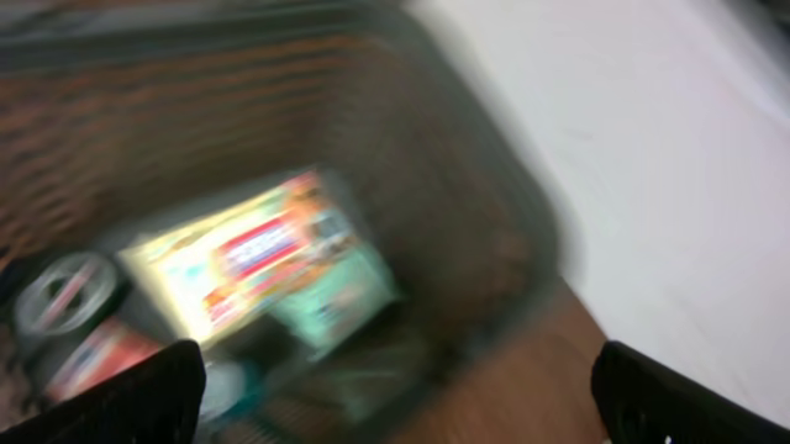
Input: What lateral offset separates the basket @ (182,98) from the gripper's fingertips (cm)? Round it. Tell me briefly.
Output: Measured sideways from the fingers, the position of the basket @ (182,98) is 16 cm left.
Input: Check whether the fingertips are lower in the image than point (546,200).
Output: Yes.
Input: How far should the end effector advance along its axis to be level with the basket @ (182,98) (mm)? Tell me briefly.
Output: The gripper's remaining advance to be level with the basket @ (182,98) is 238 mm.
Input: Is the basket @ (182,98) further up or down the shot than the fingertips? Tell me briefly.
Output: The basket @ (182,98) is further up in the shot.
